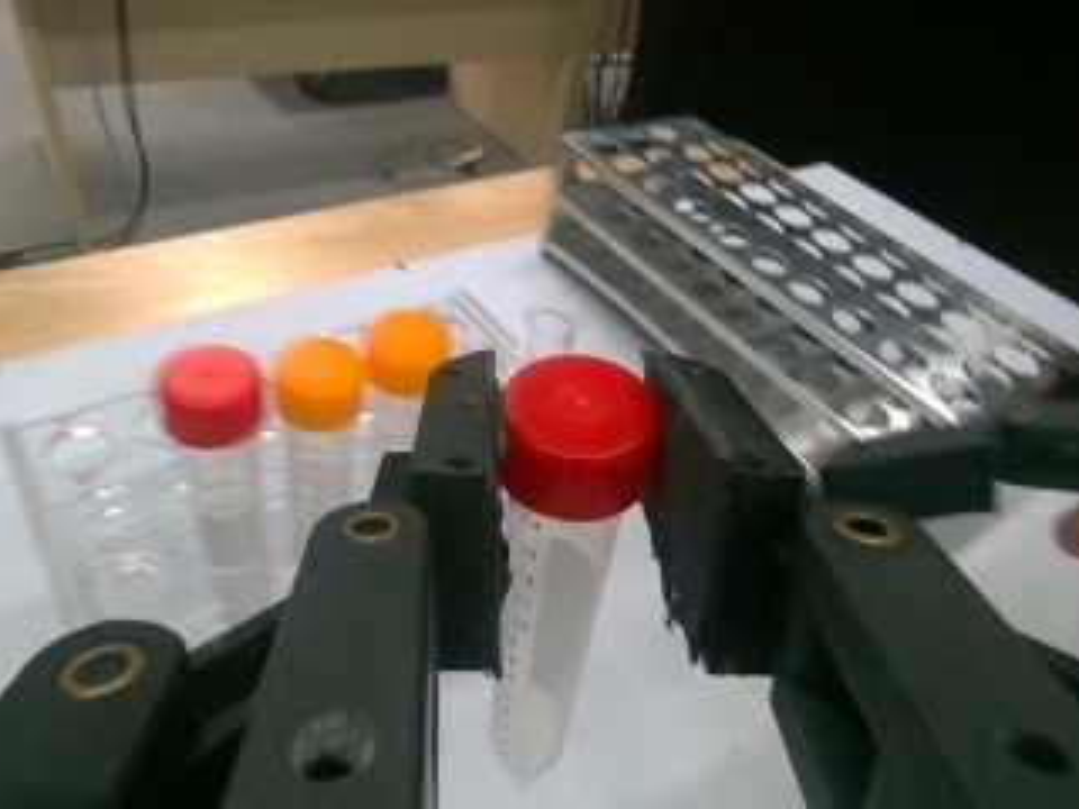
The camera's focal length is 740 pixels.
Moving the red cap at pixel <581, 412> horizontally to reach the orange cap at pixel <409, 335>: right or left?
left
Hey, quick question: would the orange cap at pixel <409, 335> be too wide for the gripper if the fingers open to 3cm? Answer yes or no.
no
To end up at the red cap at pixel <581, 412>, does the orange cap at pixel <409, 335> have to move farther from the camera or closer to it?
closer
